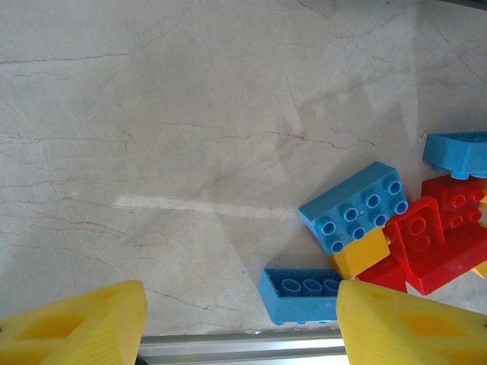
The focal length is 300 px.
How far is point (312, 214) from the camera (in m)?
0.187
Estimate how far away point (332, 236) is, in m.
0.188
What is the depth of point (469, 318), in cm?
6.5
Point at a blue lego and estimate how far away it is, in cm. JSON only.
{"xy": [359, 205], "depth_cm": 18.5}
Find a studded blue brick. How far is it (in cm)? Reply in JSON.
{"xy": [459, 153], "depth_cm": 18.1}
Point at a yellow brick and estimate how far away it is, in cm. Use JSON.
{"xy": [364, 252], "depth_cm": 20.4}
